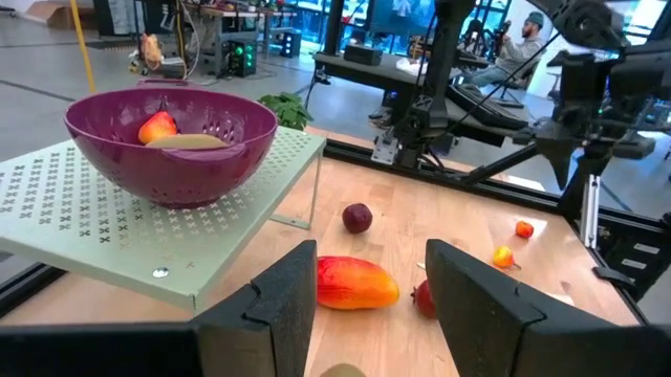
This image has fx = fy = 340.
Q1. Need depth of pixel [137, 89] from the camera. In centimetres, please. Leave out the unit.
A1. 29.0

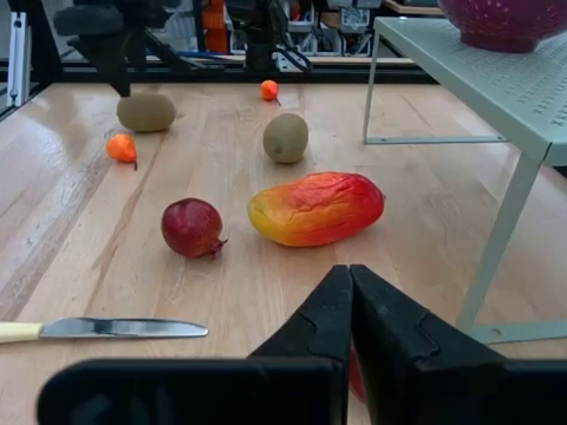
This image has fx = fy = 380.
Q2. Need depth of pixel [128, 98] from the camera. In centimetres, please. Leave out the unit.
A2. 51.1

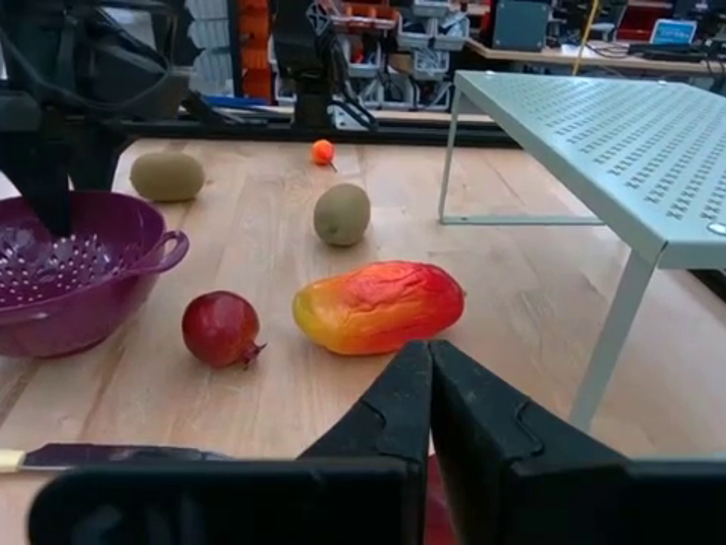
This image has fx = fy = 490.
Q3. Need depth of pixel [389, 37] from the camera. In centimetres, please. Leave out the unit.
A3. 227.3

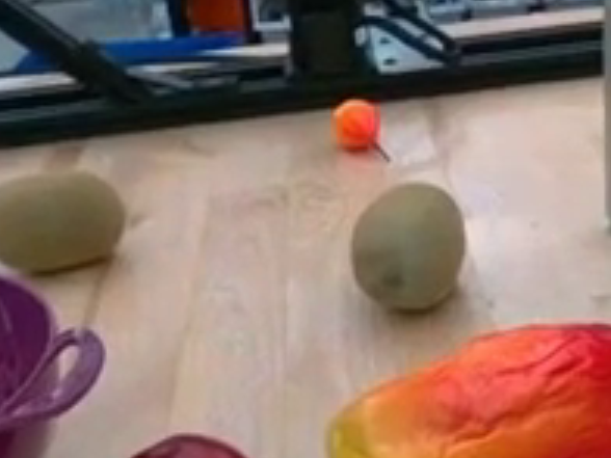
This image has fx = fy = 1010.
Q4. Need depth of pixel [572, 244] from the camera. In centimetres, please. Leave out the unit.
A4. 51.0

